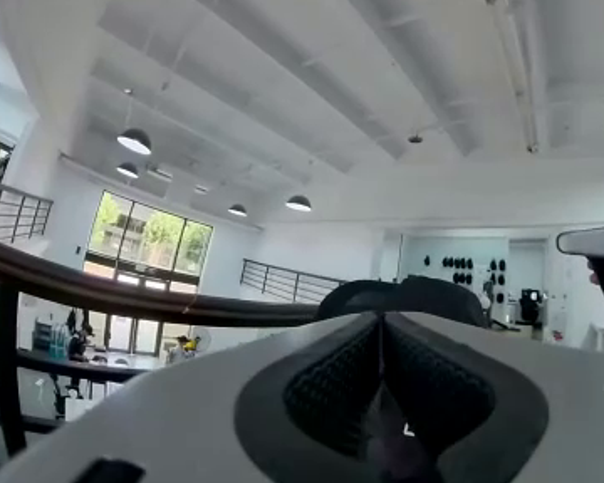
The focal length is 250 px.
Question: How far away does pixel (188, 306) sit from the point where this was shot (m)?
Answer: 0.72

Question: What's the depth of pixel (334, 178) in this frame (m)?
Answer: 6.05

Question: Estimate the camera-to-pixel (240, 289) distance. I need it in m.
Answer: 8.44

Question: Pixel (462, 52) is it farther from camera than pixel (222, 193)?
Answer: No.

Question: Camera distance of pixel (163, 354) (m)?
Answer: 7.59

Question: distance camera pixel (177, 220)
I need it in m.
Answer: 7.59

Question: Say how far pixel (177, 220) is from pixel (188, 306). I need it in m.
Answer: 7.70

